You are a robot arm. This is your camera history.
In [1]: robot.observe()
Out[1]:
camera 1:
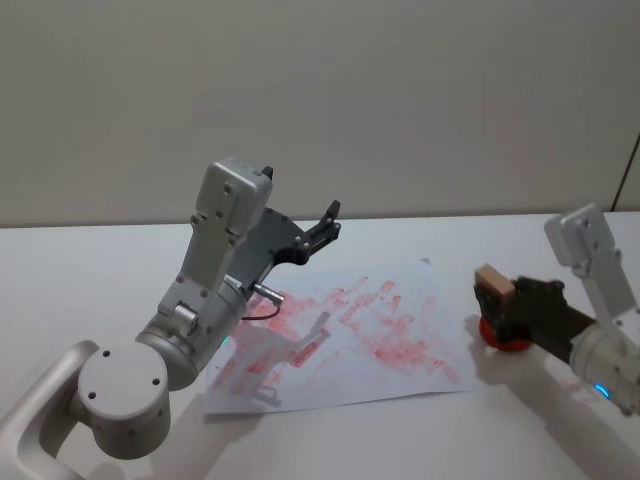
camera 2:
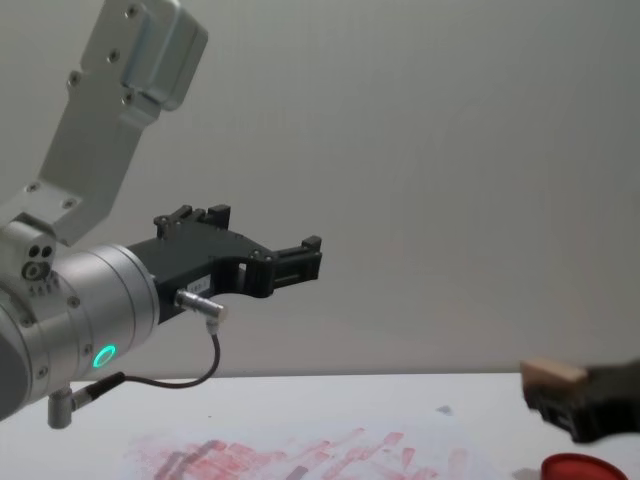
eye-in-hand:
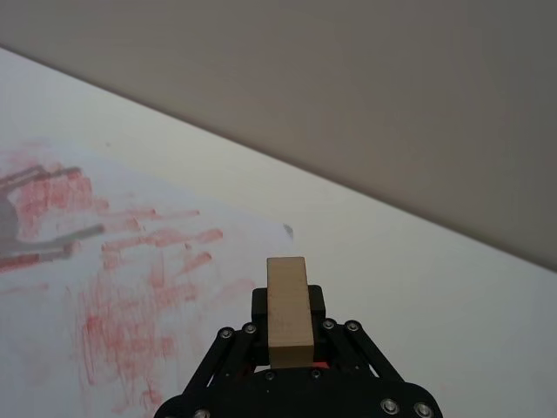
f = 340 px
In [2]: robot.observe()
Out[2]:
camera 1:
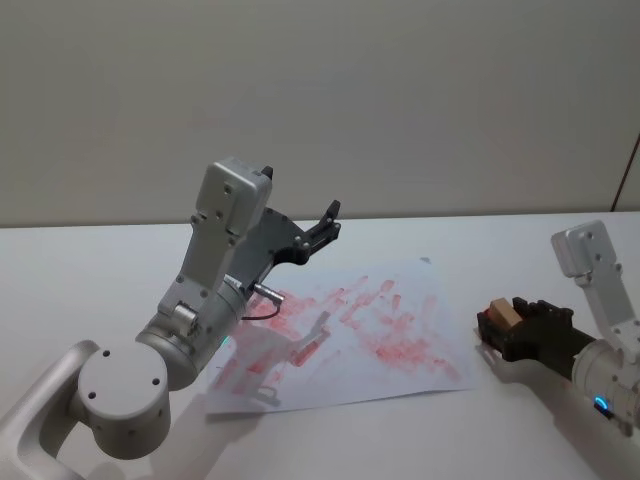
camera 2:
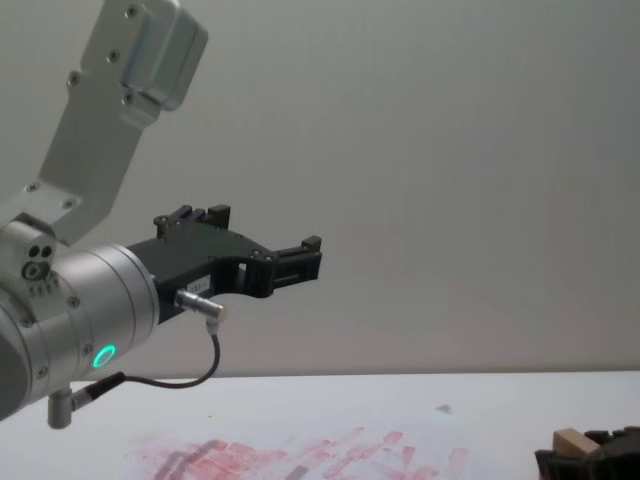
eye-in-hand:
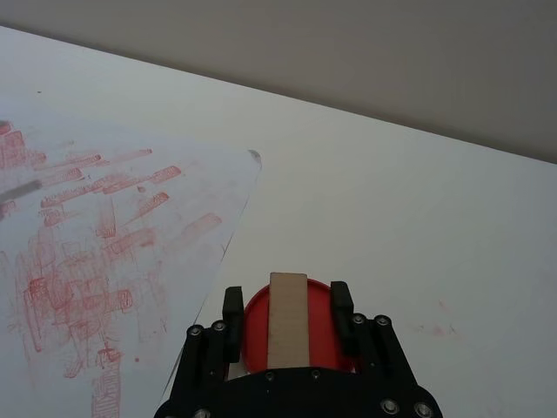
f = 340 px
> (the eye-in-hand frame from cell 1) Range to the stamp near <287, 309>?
14.7 centimeters
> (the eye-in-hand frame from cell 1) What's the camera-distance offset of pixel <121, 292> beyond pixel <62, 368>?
4.2 centimeters
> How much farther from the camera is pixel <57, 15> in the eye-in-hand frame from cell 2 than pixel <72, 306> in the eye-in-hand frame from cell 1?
13.2 centimeters
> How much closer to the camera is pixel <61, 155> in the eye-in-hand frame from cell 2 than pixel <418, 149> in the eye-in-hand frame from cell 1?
5.2 centimeters
